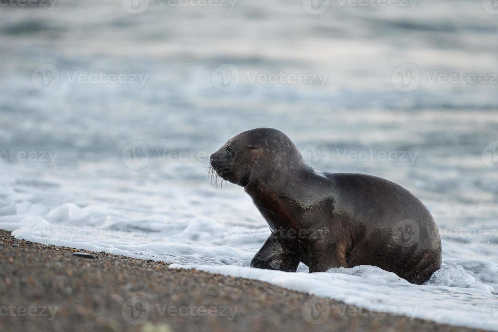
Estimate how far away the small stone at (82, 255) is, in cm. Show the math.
Edges: (71, 253), (95, 256)
Actual size ~ 21.2 cm
Apparent size = sqrt((95 - 71)**2 + (256 - 253)**2) = 24 px
Focal length ~ 1110 px
Distance from the camera = focal length * actual size / apparent size = 1110 * 21.2 / 24 = 980.5 cm
